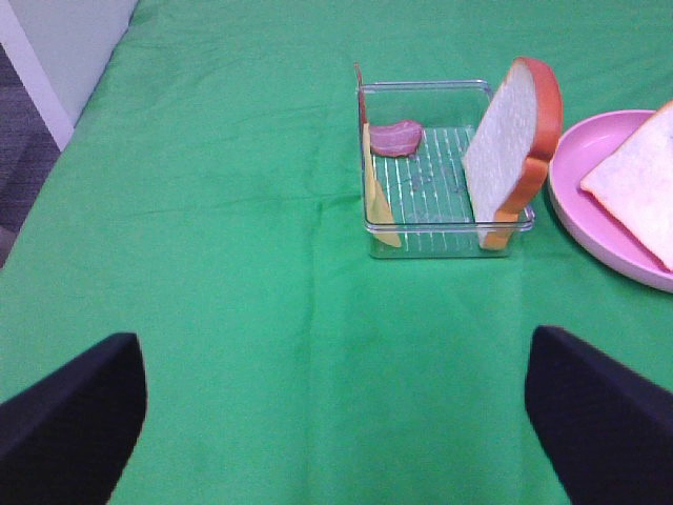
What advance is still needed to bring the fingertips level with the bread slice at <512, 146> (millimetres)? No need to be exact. 290
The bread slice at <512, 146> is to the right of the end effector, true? yep
